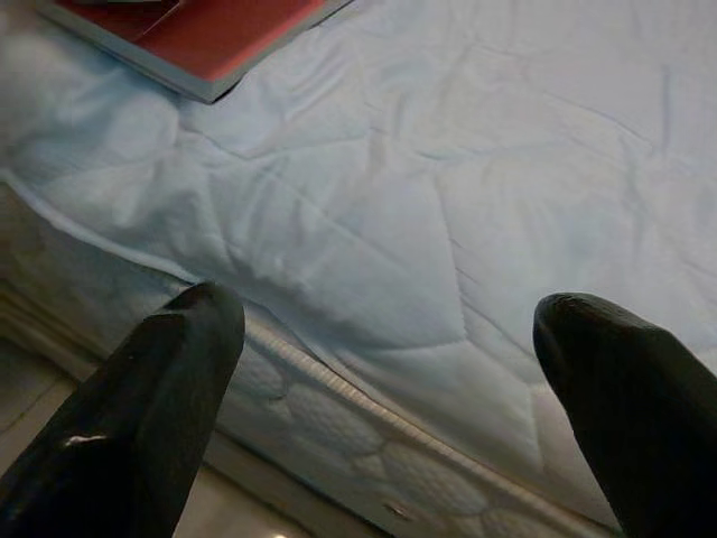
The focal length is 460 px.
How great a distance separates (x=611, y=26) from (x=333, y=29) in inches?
8.25

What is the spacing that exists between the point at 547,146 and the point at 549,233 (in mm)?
56

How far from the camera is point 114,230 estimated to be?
255mm

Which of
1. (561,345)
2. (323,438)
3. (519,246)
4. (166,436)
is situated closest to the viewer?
(166,436)

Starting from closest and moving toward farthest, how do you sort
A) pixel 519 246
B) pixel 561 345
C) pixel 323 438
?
pixel 561 345 → pixel 519 246 → pixel 323 438

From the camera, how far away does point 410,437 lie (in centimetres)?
25.6

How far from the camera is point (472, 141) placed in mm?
240

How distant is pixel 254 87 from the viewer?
250 millimetres

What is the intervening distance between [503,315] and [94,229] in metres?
0.23

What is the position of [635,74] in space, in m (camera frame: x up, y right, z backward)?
(0.126, 0.182, -0.296)

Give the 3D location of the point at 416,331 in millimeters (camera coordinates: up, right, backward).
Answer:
(-31, 28, -219)

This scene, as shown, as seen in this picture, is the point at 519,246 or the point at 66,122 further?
the point at 66,122

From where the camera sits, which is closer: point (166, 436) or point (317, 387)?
point (166, 436)

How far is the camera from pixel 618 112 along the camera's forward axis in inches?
10.55

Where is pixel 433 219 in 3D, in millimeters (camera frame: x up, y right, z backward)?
(23, 36, -221)

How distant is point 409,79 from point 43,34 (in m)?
0.21

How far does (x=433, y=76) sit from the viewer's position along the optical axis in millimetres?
268

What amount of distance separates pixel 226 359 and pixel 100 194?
210 mm

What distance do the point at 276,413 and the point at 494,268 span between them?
0.19 m

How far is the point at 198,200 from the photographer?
0.777ft

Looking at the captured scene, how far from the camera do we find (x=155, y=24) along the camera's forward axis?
10.32 inches

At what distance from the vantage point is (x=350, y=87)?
254 mm

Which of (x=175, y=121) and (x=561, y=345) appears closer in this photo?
(x=561, y=345)
